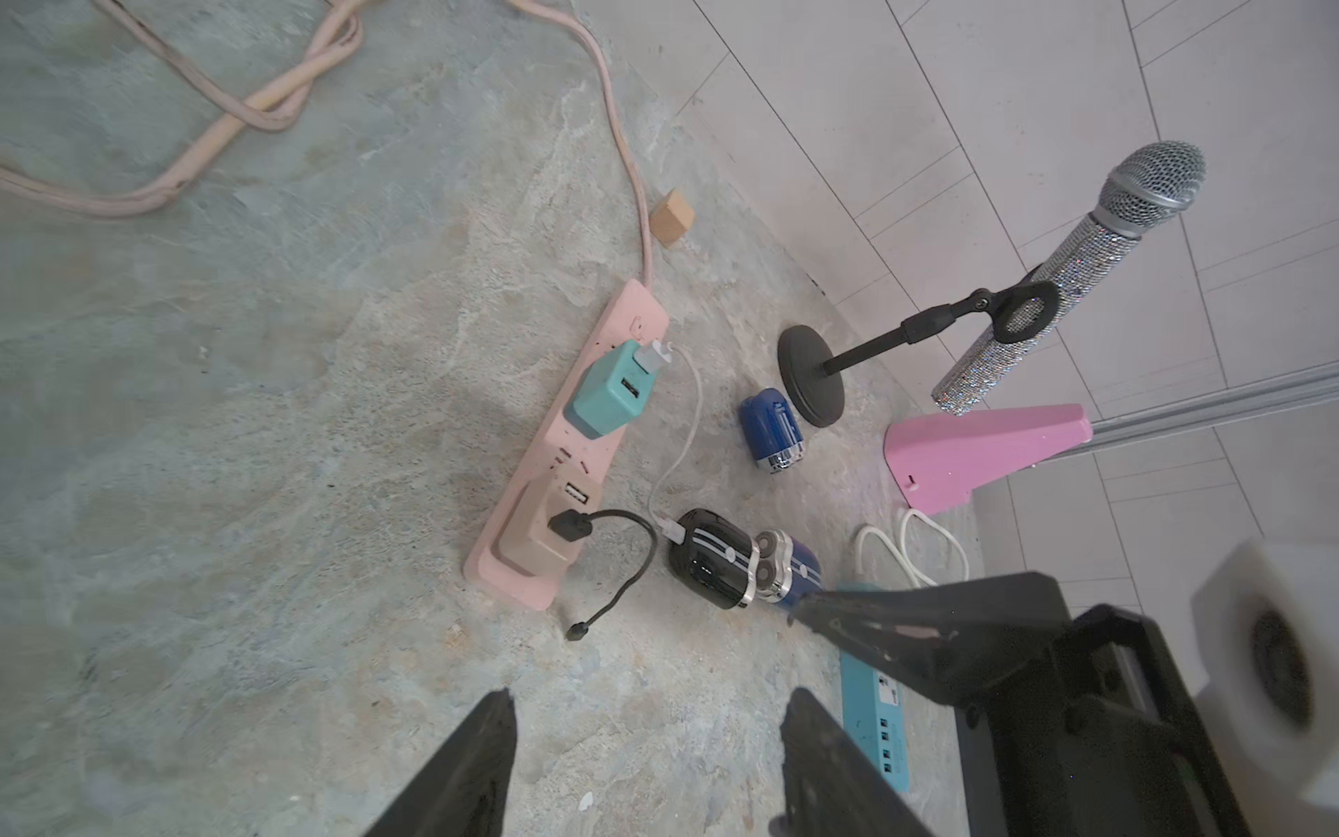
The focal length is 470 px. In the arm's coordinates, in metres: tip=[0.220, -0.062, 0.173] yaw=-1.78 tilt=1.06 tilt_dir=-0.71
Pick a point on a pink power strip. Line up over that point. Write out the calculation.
Pink power strip: at (522, 586)
Spot straight below the gripper: (416, 678)
Gap right in the picture ≈ 0.043 m
Gap up in the picture ≈ 0.040 m
Picture right, in the arm's axes = (cos(yaw), sin(yaw)) = (cos(-1.78), sin(-1.78)) = (-0.208, -0.978)
Picture up, in the arm's axes = (-sin(yaw), cos(yaw)) = (0.978, -0.208)
Move = gap right × picture right + gap up × picture up = 0.043 × (-0.208, -0.978) + 0.040 × (0.978, -0.208) = (0.030, -0.050) m
Target = tip + move = (0.220, -0.062) + (0.030, -0.050) = (0.250, -0.112) m
Length of the move = √(0.030² + (-0.050)²) = 0.058 m
Lined up to begin with (within 0.02 m)? 0.058 ≥ 0.02, so no
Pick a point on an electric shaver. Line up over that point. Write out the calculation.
Electric shaver: at (713, 561)
Spot straight below the gripper: (416, 678)
Gap right in the picture ≈ 0.171 m
Gap up in the picture ≈ 0.063 m
Picture right, in the arm's axes = (cos(yaw), sin(yaw)) = (cos(-1.78), sin(-1.78)) = (-0.208, -0.978)
Picture up, in the arm's axes = (-sin(yaw), cos(yaw)) = (0.978, -0.208)
Move = gap right × picture right + gap up × picture up = 0.171 × (-0.208, -0.978) + 0.063 × (0.978, -0.208) = (0.026, -0.180) m
Target = tip + move = (0.220, -0.062) + (0.026, -0.180) = (0.246, -0.242) m
Length of the move = √(0.026² + (-0.180)²) = 0.182 m
Lined up to begin with (within 0.02 m)? 0.182 ≥ 0.02, so no
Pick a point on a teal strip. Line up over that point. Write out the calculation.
Teal strip: at (880, 697)
Spot straight below the gripper: (416, 678)
Gap right in the picture ≈ 0.371 m
Gap up in the picture ≈ -0.023 m
Picture right, in the arm's axes = (cos(yaw), sin(yaw)) = (cos(-1.78), sin(-1.78)) = (-0.208, -0.978)
Picture up, in the arm's axes = (-sin(yaw), cos(yaw)) = (0.978, -0.208)
Move = gap right × picture right + gap up × picture up = 0.371 × (-0.208, -0.978) + (-0.023) × (0.978, -0.208) = (-0.100, -0.358) m
Target = tip + move = (0.220, -0.062) + (-0.100, -0.358) = (0.120, -0.420) m
Length of the move = √((-0.100)² + (-0.358)²) = 0.372 m
Lined up to begin with (within 0.02 m)? 0.372 ≥ 0.02, so no
